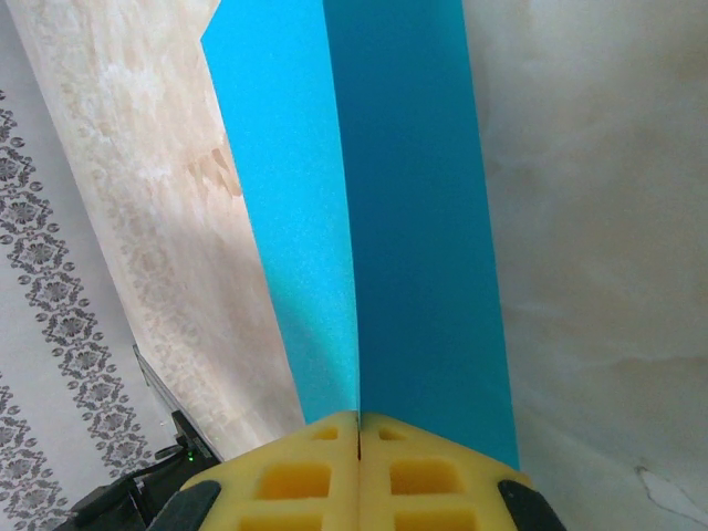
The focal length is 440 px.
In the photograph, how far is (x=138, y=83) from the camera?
0.230m

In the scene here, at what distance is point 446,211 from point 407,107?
2.0 centimetres

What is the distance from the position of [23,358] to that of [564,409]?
2.441 ft

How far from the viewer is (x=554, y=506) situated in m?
0.101

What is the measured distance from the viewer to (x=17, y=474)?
0.633 metres

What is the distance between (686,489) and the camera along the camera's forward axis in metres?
0.075

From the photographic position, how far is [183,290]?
0.310 meters

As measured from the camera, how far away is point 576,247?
0.075 meters

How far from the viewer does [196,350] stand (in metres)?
0.343

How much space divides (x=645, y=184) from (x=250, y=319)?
0.612 feet

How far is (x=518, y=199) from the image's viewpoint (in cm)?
8.1

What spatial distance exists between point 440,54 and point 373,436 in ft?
0.226

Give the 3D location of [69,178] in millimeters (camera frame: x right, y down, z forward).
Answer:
(-405, -130, 612)

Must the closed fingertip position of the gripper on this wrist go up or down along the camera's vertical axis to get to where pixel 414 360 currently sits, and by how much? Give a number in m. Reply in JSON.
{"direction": "up", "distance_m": 0.017}

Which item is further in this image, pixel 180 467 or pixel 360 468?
pixel 180 467

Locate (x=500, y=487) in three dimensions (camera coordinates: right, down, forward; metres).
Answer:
(0.021, 0.031, 0.062)

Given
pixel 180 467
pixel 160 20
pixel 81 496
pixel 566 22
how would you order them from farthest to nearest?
pixel 81 496 > pixel 180 467 > pixel 160 20 > pixel 566 22

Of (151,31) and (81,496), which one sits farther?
(81,496)

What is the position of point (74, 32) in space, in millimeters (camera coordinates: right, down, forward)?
(-195, -166, 301)

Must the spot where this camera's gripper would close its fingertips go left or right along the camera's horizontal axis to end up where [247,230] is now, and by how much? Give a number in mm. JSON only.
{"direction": "left", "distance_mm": 46}

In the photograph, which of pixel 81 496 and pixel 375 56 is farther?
pixel 81 496

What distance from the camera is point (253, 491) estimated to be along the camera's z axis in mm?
63

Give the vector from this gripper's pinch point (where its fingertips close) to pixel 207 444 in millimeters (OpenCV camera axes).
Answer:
(-159, 152, 373)

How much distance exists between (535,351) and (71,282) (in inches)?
27.96

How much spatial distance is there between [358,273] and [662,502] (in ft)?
0.230

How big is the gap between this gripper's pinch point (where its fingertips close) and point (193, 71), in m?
0.153

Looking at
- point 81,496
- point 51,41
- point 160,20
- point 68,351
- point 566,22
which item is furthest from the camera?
point 81,496
